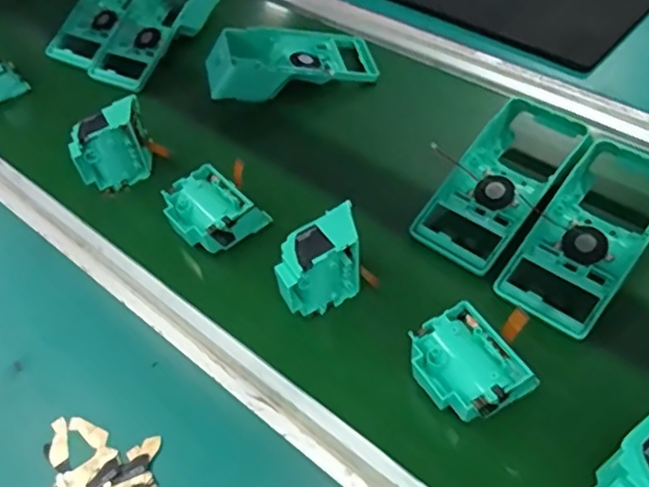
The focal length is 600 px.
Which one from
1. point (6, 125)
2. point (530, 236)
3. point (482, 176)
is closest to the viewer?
point (530, 236)

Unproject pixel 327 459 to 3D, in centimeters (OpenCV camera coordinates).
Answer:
(0.2, 15.4, 42.5)

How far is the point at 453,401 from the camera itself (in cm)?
41.5

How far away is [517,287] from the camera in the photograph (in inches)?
19.69

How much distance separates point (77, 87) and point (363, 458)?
1.942 ft

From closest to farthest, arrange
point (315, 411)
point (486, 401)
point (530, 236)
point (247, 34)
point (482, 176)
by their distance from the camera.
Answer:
point (486, 401) → point (315, 411) → point (530, 236) → point (482, 176) → point (247, 34)

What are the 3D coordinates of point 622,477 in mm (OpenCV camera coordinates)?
(173, 136, 351)

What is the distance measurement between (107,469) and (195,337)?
121mm

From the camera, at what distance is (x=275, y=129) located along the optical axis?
67.4 cm

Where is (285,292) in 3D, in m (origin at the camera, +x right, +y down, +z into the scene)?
(-0.031, 0.039, 0.475)

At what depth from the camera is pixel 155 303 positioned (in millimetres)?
520

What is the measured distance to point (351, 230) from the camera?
465 mm

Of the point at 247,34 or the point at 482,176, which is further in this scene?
the point at 247,34

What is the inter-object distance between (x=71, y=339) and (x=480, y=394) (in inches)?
13.51

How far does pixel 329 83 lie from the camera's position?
700mm

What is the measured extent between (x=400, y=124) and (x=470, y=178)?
137 millimetres

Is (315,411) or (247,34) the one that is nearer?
(315,411)

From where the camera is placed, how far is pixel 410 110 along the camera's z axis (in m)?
0.675

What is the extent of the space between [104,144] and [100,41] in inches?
10.85

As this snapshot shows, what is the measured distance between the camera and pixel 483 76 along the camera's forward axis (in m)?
0.693

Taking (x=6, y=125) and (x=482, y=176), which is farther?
(x=6, y=125)

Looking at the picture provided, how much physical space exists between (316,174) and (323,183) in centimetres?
1.5

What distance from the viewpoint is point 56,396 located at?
0.493 metres
